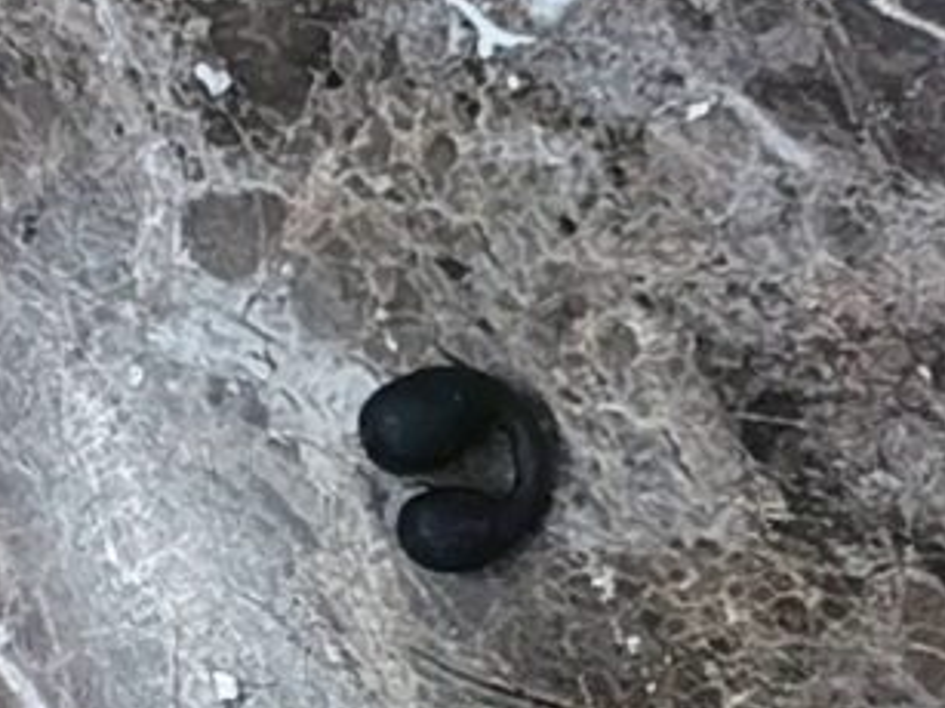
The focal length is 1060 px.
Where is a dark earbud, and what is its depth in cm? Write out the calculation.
Location: (426, 420)
Edges: (430, 366), (502, 556)
Size in pixels = sqrt((502 - 430)^2 + (556 - 366)^2) = 203 px
True size ≈ 2.6 cm
Distance = focal length * true size / size in pixels = 1060 * 2.6 / 203 = 13.6 cm
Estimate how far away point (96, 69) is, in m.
0.174
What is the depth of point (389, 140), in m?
0.160
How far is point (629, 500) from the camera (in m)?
0.135
